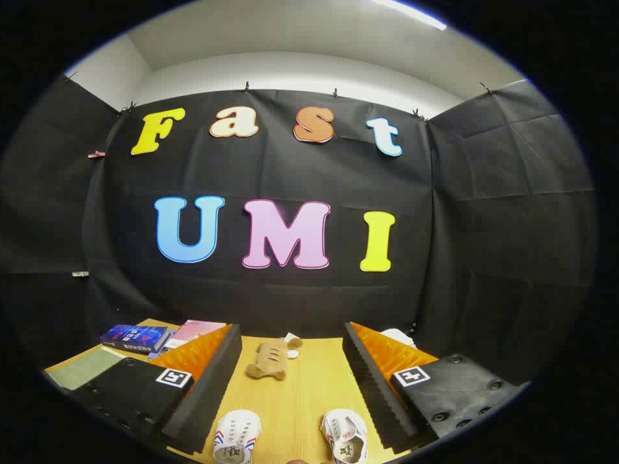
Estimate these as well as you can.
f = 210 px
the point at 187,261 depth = 0.752 m
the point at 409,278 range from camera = 0.925 m
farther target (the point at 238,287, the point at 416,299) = the point at 416,299
